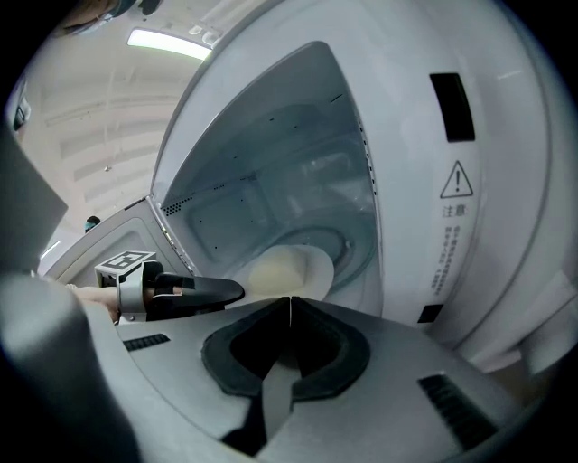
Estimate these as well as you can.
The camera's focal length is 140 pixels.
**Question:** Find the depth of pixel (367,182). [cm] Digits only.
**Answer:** 26.0

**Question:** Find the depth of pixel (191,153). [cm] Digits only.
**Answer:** 7.6

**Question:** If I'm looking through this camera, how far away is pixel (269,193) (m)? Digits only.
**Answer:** 0.386

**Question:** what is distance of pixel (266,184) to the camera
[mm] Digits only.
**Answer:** 373

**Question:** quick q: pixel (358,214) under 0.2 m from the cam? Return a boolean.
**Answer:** false

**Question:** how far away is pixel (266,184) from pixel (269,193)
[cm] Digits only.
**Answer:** 2.7

